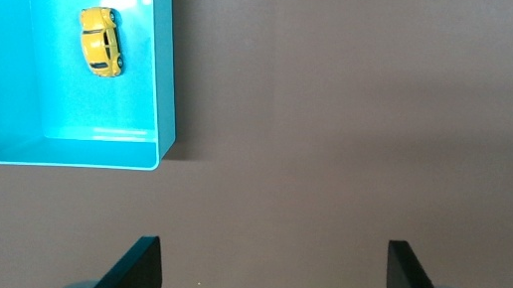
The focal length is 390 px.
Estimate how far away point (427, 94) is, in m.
0.610
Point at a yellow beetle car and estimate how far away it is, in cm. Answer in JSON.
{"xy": [100, 41], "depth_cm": 56.4}
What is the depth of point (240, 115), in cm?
62.1
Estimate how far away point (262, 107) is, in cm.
61.7
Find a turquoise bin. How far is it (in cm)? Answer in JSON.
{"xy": [164, 43], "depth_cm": 55.6}
